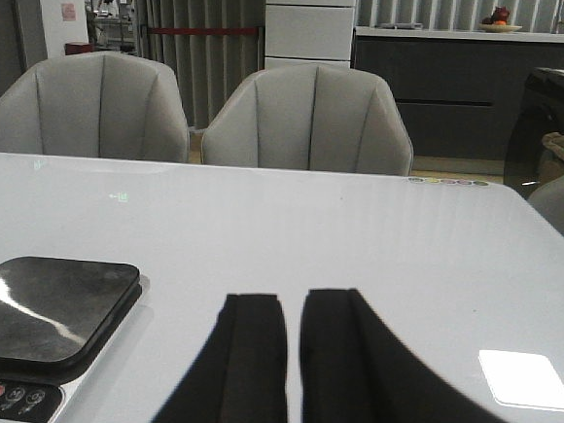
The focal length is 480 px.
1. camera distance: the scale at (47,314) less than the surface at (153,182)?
Yep
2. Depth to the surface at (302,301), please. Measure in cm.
Around 49.2 centimeters
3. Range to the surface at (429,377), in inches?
Around 3.6 inches
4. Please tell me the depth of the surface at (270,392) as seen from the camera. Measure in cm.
Around 9.1 centimeters
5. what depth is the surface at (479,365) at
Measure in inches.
Around 16.3 inches
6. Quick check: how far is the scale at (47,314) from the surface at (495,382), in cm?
Around 36.9 centimeters
